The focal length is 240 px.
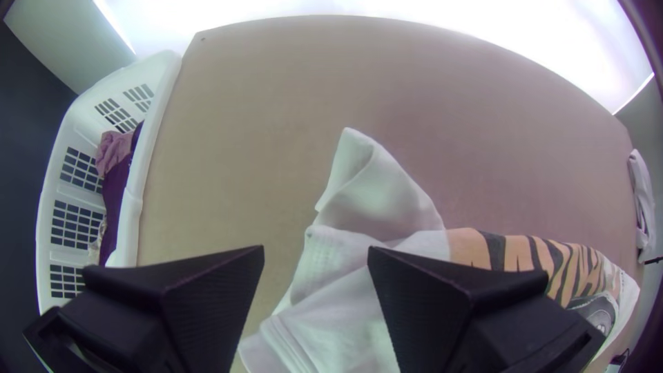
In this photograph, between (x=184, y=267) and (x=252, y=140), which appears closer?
(x=184, y=267)

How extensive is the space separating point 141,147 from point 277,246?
0.191 m

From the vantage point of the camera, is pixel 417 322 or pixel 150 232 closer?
pixel 417 322

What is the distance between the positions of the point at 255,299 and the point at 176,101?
0.788 feet

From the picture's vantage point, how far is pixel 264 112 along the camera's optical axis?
22.2 cm

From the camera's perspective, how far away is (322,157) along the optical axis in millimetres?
205

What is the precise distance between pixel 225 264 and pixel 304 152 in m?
0.150

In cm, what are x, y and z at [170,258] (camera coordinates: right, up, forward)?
(-13.7, -6.4, 19.0)

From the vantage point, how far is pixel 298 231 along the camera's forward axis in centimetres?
18.9

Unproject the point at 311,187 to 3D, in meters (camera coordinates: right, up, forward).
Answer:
(-0.002, 0.003, 0.198)

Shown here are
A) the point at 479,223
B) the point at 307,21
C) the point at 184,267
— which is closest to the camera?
the point at 184,267

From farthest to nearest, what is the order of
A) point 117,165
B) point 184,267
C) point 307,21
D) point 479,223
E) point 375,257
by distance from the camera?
point 117,165, point 307,21, point 479,223, point 375,257, point 184,267

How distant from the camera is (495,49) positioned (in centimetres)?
23.5

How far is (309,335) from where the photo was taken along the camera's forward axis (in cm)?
9.9

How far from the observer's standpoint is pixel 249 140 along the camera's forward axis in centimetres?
21.5

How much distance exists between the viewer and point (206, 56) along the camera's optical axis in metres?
0.258

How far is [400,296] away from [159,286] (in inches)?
2.91

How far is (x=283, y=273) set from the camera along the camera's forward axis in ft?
0.594

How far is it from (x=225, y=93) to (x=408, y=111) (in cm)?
19.4

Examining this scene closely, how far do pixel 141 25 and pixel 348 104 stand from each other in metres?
0.649

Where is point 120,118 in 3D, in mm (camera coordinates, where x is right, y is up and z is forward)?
(-431, 161, 379)

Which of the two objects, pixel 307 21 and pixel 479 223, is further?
pixel 307 21

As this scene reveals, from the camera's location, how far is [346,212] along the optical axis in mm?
131
